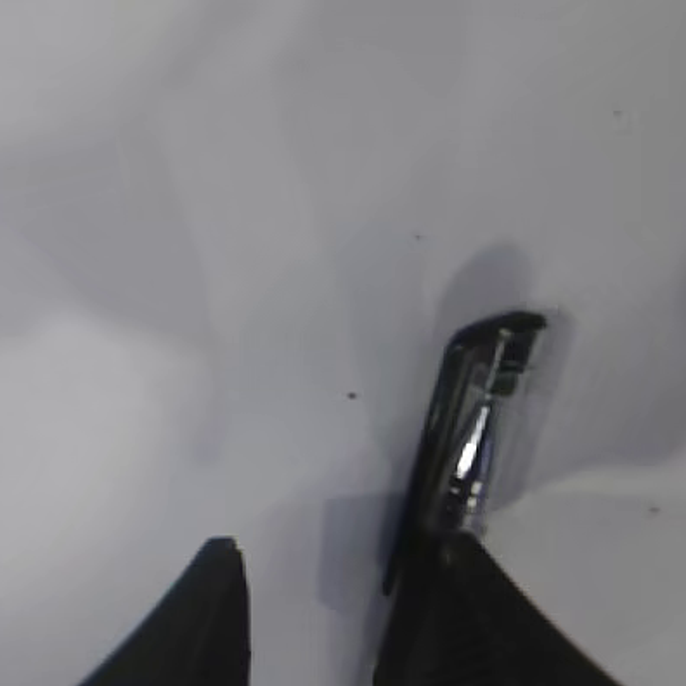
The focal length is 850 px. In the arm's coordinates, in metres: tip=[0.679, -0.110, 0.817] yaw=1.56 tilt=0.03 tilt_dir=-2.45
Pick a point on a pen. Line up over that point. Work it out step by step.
Pen: pixel (461, 465)
Spot straight below the gripper: (331, 484)
Offset right in the picture ≈ 0.021 m
Offset up in the picture ≈ 0.008 m
Picture right, in the arm's axes = (cos(yaw), sin(yaw)) = (cos(1.56), sin(1.56)) = (0.011, 1.000)
Picture up, in the arm's axes = (-sin(yaw), cos(yaw)) = (-1.000, 0.011)
Move = offset right × picture right + offset up × picture up = 0.021 × (0.011, 1.000) + 0.008 × (-1.000, 0.011) = (-0.008, 0.021) m
Goal = tip + move = (0.679, -0.110) + (-0.008, 0.021) = (0.671, -0.089) m
Distance to move = √((-0.008)² + 0.021²) = 0.022 m
Lined up before moving (within 0.02 m)? 0.022 ≥ 0.02, so no
